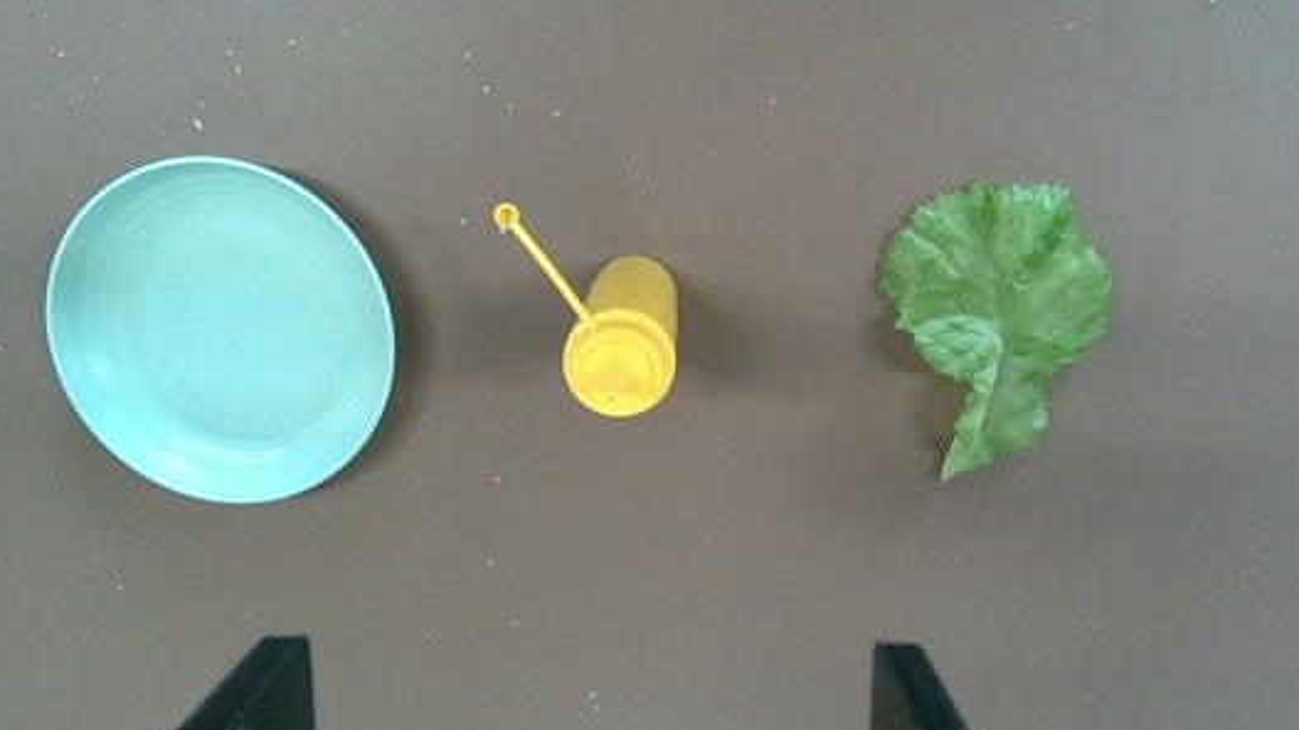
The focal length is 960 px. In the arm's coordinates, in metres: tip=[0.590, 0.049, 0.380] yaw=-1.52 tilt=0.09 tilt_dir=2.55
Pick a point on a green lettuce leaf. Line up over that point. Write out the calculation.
Green lettuce leaf: pixel (997, 302)
Going straight down, the gripper lands at: (662, 354)
Error right in the image ≈ 0.178 m
Error up in the image ≈ -0.003 m
Image right, in the arm's axes = (cos(yaw), sin(yaw)) = (cos(-1.52), sin(-1.52)) = (0.051, -0.999)
Image up, in the arm's axes = (-sin(yaw), cos(yaw)) = (0.999, 0.051)
Move = error right × image right + error up × image up = 0.178 × (0.051, -0.999) + (-0.003) × (0.999, 0.051) = (0.006, -0.178) m
Goal = tip + move = (0.590, 0.049) + (0.006, -0.178) = (0.596, -0.129) m
Distance to move = √(0.006² + (-0.178)²) = 0.178 m
Lined up already (within 0.02 m)? 0.178 ≥ 0.02, so no
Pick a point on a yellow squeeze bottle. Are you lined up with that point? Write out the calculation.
Yellow squeeze bottle: pixel (617, 339)
Going straight down, the gripper lands at: (662, 354)
Error right in the image ≈ -0.018 m
Error up in the image ≈ 0.007 m
Image right, in the arm's axes = (cos(yaw), sin(yaw)) = (cos(-1.52), sin(-1.52)) = (0.051, -0.999)
Image up, in the arm's axes = (-sin(yaw), cos(yaw)) = (0.999, 0.051)
Move = error right × image right + error up × image up = -0.018 × (0.051, -0.999) + 0.007 × (0.999, 0.051) = (0.006, 0.018) m
Goal = tip + move = (0.590, 0.049) + (0.006, 0.018) = (0.596, 0.067) m
Distance to move = √(0.006² + 0.018²) = 0.019 m
Lined up (within 0.02 m)? 0.019 < 0.02, so yes
